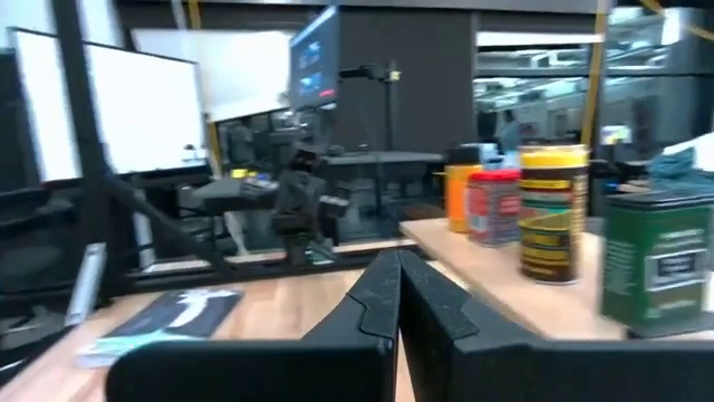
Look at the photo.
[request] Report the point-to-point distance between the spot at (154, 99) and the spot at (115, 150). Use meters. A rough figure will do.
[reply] 0.5 metres
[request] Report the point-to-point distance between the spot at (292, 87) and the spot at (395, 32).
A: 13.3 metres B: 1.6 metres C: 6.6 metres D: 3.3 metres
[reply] B
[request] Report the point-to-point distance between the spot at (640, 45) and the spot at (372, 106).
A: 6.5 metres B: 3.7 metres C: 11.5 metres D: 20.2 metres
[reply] B
